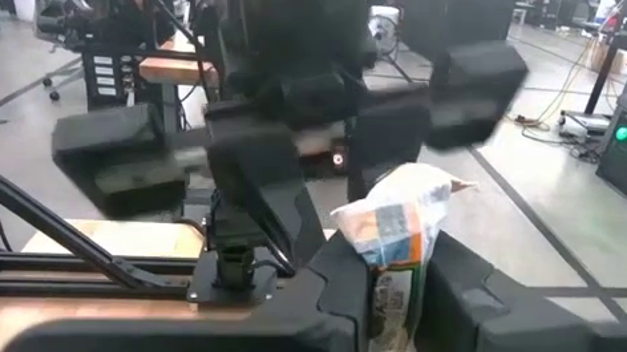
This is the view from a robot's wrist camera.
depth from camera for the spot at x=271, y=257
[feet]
roughly 2.2 feet
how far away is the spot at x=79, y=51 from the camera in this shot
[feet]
roughly 5.9 feet
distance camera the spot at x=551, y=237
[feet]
roughly 7.9 feet
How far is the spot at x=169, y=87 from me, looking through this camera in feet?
roughly 6.1 feet
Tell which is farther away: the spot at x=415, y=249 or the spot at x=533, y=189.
the spot at x=533, y=189
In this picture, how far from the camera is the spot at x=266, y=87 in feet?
roughly 0.6 feet
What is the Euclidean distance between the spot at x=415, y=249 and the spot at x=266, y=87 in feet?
roughly 0.4 feet
